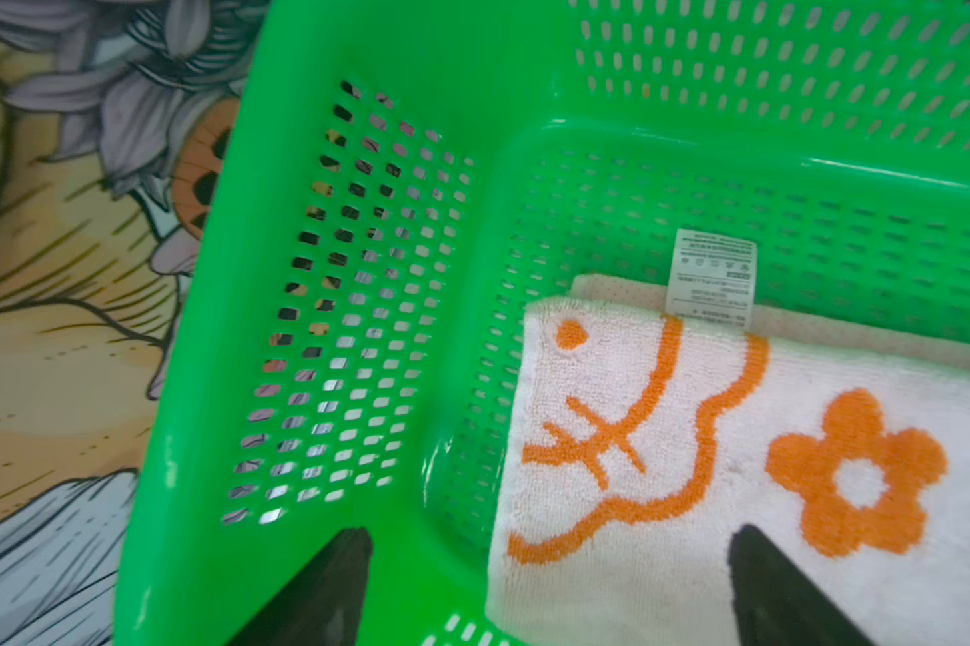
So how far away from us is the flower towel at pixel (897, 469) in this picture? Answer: 14.6 cm
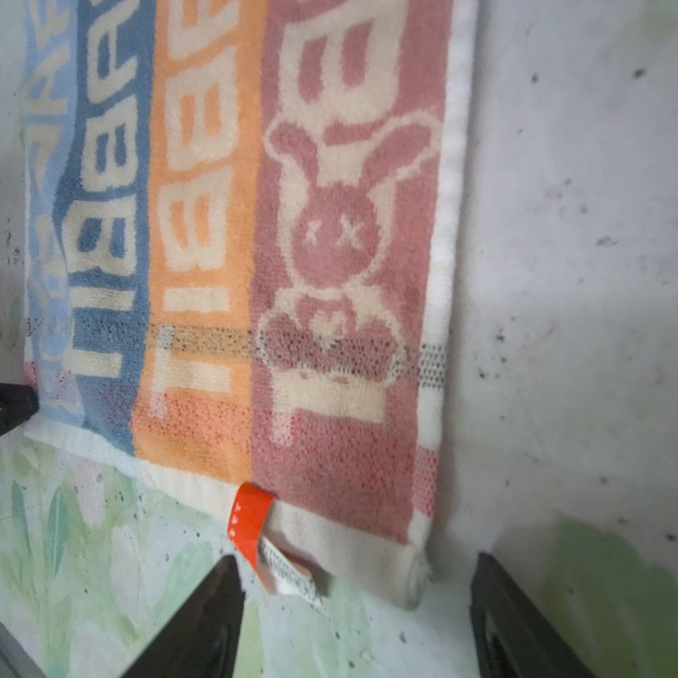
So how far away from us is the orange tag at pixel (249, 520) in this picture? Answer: 12.8 cm
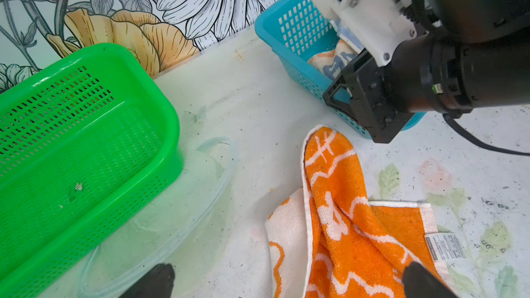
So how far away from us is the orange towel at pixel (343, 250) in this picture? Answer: 24.9 cm
